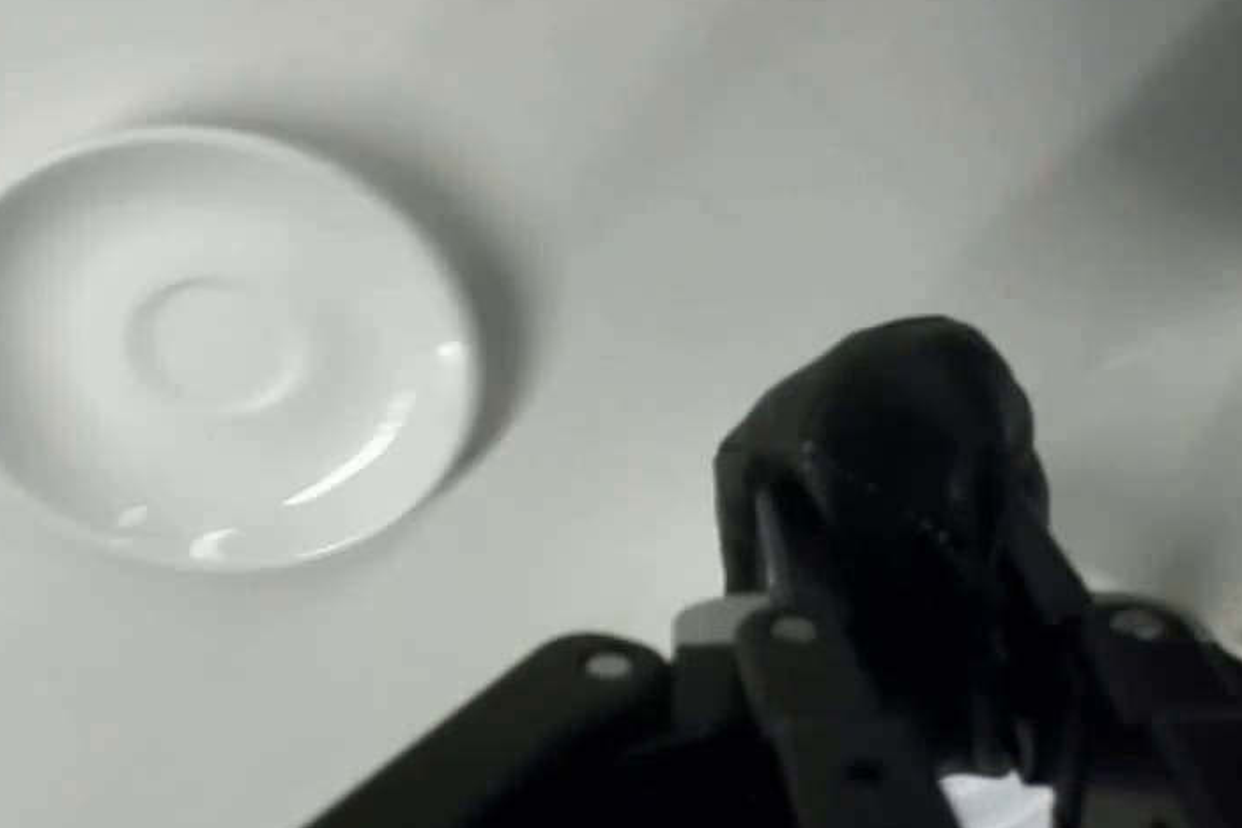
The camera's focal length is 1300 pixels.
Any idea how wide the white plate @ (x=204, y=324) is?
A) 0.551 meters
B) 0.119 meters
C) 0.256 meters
B
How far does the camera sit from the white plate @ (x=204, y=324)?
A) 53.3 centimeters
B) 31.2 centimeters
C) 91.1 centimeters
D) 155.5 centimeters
B
